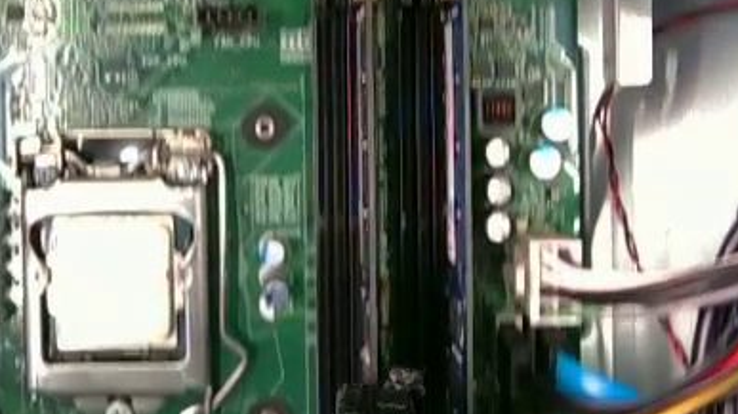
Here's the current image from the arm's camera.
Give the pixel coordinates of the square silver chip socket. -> (113, 290)
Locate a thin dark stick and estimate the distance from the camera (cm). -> (449, 168), 17.6 centimeters
